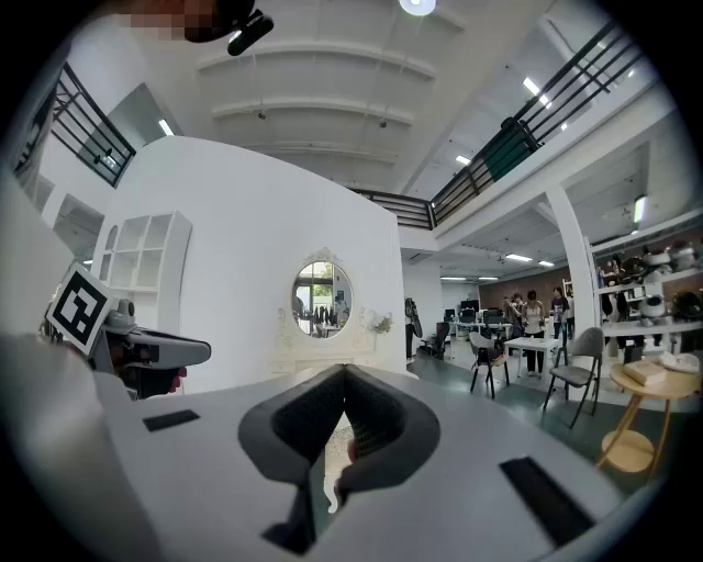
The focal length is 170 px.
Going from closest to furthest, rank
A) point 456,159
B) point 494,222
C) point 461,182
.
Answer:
point 494,222, point 461,182, point 456,159

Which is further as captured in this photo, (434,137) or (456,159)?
(456,159)

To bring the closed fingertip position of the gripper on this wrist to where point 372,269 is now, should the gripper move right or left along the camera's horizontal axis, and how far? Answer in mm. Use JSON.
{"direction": "right", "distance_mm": 207}

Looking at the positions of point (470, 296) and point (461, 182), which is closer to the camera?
point (461, 182)

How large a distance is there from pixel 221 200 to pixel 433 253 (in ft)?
12.395

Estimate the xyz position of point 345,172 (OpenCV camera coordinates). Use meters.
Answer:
(-0.080, -3.530, 4.768)

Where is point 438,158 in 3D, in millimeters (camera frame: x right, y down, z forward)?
(2820, -3855, 4066)

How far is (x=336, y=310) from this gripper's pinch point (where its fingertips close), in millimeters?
1119

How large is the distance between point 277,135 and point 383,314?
17.744 feet

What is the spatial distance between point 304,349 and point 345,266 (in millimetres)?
676

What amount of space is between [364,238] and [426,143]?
158.10 inches

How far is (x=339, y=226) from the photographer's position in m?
1.317

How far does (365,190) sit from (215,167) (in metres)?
2.938

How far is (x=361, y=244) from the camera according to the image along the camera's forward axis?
1.336 m

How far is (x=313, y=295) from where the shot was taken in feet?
3.903

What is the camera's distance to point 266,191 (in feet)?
4.125

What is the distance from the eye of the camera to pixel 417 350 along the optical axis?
394.8 centimetres

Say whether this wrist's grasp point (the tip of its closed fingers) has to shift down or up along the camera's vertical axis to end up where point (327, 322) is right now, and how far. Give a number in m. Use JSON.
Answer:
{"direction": "down", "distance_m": 0.235}

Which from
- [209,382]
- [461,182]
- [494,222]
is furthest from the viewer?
[461,182]

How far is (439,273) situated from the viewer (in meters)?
4.734

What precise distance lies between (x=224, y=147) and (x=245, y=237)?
1.273 meters

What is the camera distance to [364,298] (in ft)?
4.117

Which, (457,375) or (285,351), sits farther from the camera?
(457,375)

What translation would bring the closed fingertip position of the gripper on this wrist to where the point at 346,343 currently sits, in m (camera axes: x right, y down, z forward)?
(-0.003, 0.386, 1.054)

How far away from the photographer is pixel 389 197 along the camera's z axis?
11.324 feet

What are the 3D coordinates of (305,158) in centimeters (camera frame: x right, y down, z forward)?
(-129.2, -382.0, 433.4)

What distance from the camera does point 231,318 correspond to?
3.317 feet
